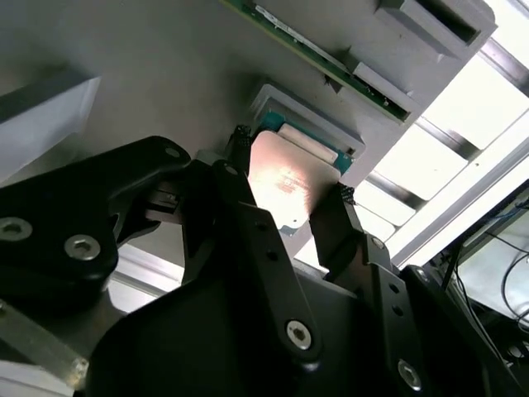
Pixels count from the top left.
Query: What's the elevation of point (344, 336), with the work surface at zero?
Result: Around 11.6 centimeters
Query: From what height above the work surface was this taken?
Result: Around 15.9 centimeters
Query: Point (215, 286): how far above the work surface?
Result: Around 10.9 centimeters
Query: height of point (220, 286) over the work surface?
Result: Around 10.9 centimeters
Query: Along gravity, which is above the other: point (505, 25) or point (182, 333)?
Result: Point (182, 333)
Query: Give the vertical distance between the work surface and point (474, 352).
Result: Around 11.4 centimeters
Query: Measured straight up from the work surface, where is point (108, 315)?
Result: Around 12.0 centimeters
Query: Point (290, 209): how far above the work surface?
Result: Around 3.5 centimeters
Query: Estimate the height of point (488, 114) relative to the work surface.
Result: Around 0.0 centimeters
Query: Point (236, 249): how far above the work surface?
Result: Around 10.0 centimeters
